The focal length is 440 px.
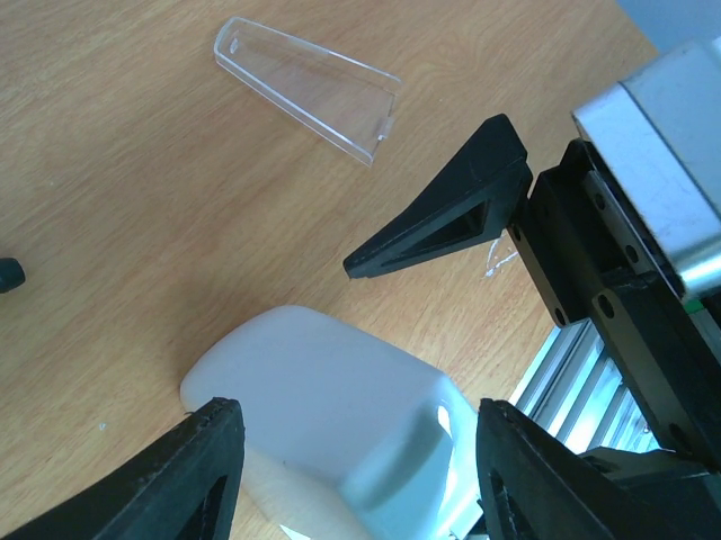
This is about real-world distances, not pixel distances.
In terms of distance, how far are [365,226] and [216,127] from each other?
12.6 cm

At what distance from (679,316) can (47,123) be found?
335 mm

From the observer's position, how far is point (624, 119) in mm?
78

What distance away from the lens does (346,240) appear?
0.323m

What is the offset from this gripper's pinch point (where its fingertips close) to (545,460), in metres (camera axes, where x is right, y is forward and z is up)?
(0.028, -0.029, 0.004)

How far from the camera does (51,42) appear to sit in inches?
11.12

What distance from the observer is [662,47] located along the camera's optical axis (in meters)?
0.517

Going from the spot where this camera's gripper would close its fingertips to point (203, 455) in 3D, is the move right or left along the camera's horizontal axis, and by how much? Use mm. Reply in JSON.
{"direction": "left", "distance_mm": 28}

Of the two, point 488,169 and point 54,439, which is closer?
point 488,169

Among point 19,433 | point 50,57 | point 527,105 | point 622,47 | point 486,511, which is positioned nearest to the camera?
point 486,511

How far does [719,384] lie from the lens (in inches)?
4.42

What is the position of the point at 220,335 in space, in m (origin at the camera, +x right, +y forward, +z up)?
(-0.086, 0.278, -0.044)

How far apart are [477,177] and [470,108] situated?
0.888 feet

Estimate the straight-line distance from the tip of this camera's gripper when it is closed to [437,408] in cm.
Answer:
5.6

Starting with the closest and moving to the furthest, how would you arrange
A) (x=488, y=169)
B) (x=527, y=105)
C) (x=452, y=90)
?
(x=488, y=169)
(x=452, y=90)
(x=527, y=105)

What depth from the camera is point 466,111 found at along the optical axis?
15.30 inches

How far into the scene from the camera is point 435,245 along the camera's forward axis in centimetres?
18.6

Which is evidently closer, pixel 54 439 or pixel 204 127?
pixel 54 439

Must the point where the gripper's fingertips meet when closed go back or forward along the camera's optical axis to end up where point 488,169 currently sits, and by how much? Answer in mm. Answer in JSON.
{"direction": "forward", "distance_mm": 54}

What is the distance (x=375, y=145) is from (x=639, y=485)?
0.287 metres

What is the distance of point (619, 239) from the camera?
5.56 inches

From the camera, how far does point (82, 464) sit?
0.239 meters

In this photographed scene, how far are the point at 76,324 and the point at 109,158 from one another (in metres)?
0.106

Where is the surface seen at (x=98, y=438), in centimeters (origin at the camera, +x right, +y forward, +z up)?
(-14.5, 24.4, -9.6)

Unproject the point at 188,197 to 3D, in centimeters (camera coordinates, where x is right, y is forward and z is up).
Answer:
(-11.1, 29.1, 4.6)

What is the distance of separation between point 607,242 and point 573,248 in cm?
1.2

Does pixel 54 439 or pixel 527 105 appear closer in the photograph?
pixel 54 439
